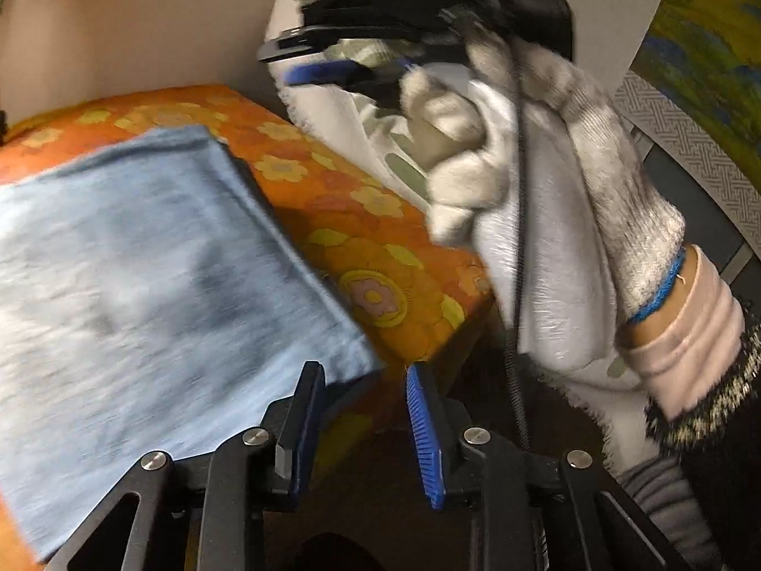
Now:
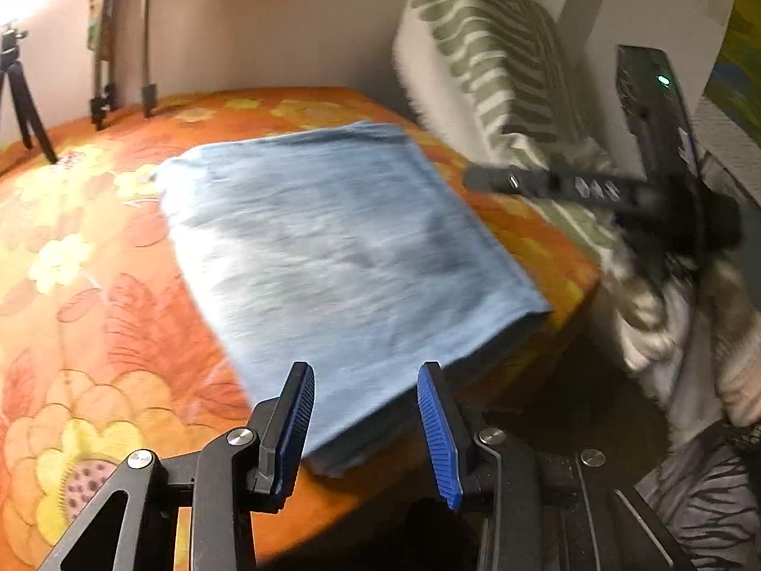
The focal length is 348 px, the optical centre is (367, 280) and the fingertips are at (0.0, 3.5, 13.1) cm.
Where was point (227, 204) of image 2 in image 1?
out of view
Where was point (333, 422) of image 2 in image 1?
[49, 537]
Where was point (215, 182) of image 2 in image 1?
out of view
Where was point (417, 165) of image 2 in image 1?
[212, 175]
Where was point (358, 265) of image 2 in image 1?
[99, 332]
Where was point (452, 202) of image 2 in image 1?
[244, 221]
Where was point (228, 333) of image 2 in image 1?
out of view
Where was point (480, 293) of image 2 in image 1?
[263, 354]
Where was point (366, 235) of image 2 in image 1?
[115, 287]
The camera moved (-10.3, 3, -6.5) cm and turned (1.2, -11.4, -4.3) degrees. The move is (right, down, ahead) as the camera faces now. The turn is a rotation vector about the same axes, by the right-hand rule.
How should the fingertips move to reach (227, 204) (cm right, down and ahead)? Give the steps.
Same point in image 1: out of view, so can't triangulate
Depth by eye: about 21.5 cm
Right of the camera: about -9.3 cm
Down from the camera: about -5.0 cm
Offset = (right, down, depth) - fingertips = (-9.3, -5.0, 21.5) - (0.0, 3.5, 13.1) = (-9.3, -8.5, 8.4) cm
Would the fingertips close on that exact spot? no
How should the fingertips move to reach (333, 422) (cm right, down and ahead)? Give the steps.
Same point in image 1: (49, 537)
Lens distortion: too large to triangulate
Depth by eye: about 15.2 cm
Right of the camera: about -1.6 cm
Down from the camera: about 6.6 cm
Offset = (right, down, depth) - fingertips = (-1.6, 6.6, 15.2) - (0.0, 3.5, 13.1) = (-1.6, 3.1, 2.1) cm
Would the fingertips close on that exact spot? no
